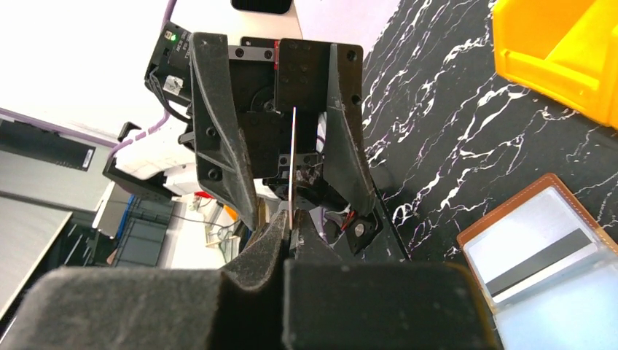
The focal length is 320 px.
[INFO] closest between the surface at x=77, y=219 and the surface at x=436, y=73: the surface at x=436, y=73
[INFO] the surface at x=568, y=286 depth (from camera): 219 mm
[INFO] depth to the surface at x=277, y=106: 223 mm
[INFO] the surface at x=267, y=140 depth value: 232 mm
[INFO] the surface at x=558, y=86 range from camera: 242 mm
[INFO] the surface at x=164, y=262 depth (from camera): 2582 mm
